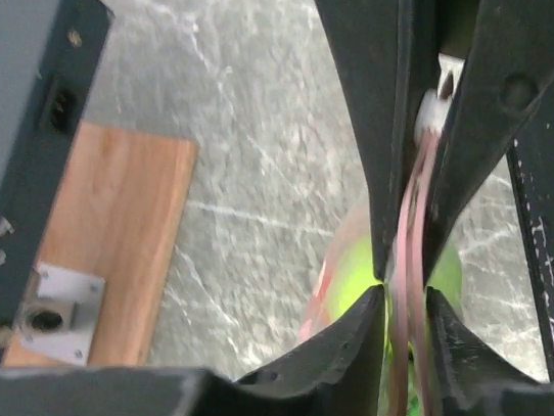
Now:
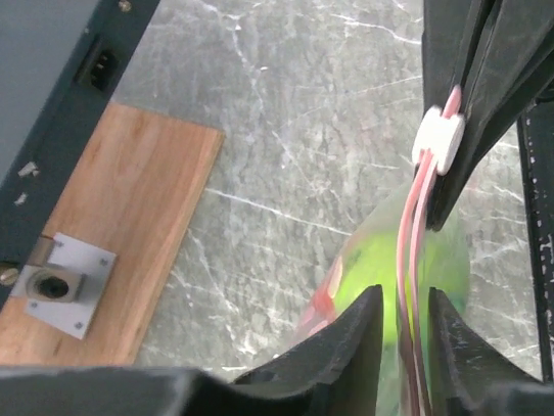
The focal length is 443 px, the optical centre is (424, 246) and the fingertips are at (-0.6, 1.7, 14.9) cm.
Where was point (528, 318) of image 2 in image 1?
[527, 302]
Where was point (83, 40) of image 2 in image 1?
[37, 86]
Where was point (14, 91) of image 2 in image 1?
out of view
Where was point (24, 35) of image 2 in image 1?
out of view
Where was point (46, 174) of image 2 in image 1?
[22, 230]
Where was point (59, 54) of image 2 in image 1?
[13, 103]
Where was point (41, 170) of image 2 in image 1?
[16, 227]
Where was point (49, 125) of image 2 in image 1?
[17, 180]
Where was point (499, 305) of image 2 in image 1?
[496, 291]
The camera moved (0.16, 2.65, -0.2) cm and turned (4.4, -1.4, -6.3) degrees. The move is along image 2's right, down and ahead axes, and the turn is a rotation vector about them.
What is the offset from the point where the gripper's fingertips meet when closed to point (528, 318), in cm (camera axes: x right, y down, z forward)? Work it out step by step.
Match in image 1: (527, 302)
Lens distortion: small
Corrected for the turn = (527, 302) rotated by (-4.4, 1.4, 6.3) degrees = (531, 349)
Parallax in y = 349 - 318 = 31 px
Pixels from centre = 349 - 246 = 103 px
Depth = (focal length * move down - pixels from centre * move ahead) / parallax = (443 * 2.65 - 103 * (-0.2)) / 31 = (1173.95 - (-20.6)) / 31 = 1194.55 / 31 = 38.5 cm
Right of the camera = (x - centre x) * depth / focal length = (528 - 424) * 38.5 / 443 = 9.0 cm
Down from the camera = (y - centre y) * depth / focal length = (318 - 246) * 38.5 / 443 = 6.3 cm
From the fingertips = (right, down, depth) - fingertips = (9.0, 6.3, 38.5) - (-0.6, 1.7, 14.9) = (9.6, 4.6, 23.6) cm
Between the fingers? no
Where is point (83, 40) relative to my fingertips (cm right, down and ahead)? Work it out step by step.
Match in image 1: (37, 86)
Lens distortion: small
Corrected for the turn = (37, 86) rotated by (-4.4, 1.4, 6.3) degrees = (83, 88)
Parallax in y = 88 - 40 = 48 px
Pixels from centre = 88 - 246 = -158 px
Depth = (focal length * move down - pixels from centre * move ahead) / parallax = (443 * 2.65 - (-158) * (-0.2)) / 48 = (1173.95 - 31.6) / 48 = 1142.35 / 48 = 23.8 cm
Right of the camera ≈ -18.6 cm
Down from the camera ≈ -11.2 cm
From the fingertips = (right, down, depth) - fingertips = (-18.6, -11.2, 23.8) - (-0.6, 1.7, 14.9) = (-18.0, -12.9, 8.9) cm
Between the fingers? no
